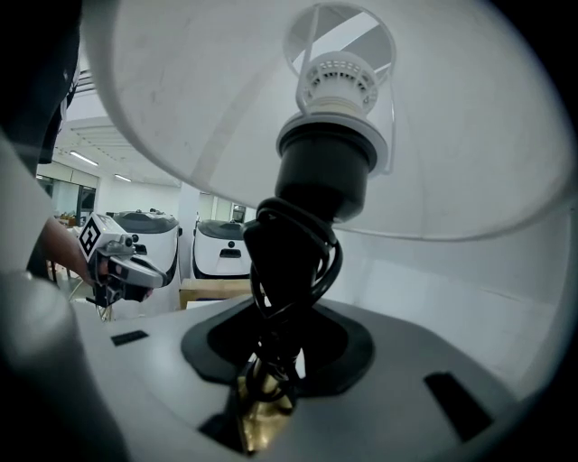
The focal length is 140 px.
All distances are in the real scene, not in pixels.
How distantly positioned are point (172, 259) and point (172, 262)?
24 millimetres

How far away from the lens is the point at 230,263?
965 millimetres

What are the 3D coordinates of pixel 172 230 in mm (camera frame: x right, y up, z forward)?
(-862, -7, 831)

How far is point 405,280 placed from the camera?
345 millimetres

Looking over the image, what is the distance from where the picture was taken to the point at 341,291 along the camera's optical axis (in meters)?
0.55

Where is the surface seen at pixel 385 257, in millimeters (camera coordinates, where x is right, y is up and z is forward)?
(334, -98, 415)

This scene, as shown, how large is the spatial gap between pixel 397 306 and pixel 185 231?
5.725 ft

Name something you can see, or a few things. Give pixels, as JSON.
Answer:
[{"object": "bulb socket", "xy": [334, 166]}, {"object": "black cord", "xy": [290, 263]}]

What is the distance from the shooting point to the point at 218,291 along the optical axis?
26.98 inches

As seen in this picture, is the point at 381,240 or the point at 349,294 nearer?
the point at 381,240

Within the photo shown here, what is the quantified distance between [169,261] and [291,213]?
1.12 m

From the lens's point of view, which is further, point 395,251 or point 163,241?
point 163,241

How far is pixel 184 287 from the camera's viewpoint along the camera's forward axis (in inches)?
24.64

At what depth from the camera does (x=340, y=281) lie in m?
0.56

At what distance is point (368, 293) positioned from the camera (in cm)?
44.6

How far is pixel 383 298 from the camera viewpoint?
39.4 cm

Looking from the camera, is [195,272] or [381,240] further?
[195,272]

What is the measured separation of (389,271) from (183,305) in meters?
1.00
